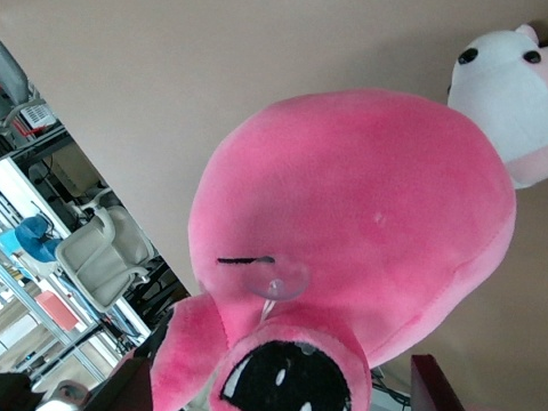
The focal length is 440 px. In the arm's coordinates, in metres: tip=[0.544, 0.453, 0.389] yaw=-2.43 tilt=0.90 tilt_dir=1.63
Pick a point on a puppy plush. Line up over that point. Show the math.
Puppy plush: at (531, 98)
Going straight down, the gripper lands at: (281, 363)
Error right in the picture ≈ 0.018 m
Error up in the picture ≈ 0.001 m
Picture right, in the arm's axes = (cos(yaw), sin(yaw)) = (cos(-2.43), sin(-2.43)) = (-0.757, -0.653)
Picture up, in the arm's axes = (-sin(yaw), cos(yaw)) = (0.653, -0.757)
Move = error right · picture right + error up · picture up = 0.018 · (-0.757, -0.653) + 0.001 · (0.653, -0.757) = (-0.013, -0.013) m
New position = tip + move = (0.544, 0.453) + (-0.013, -0.013) = (0.531, 0.440) m
Distance to move = √((-0.013)² + (-0.013)²) = 0.018 m
Lined up before moving (within 0.02 m)? 0.018 < 0.02, so yes
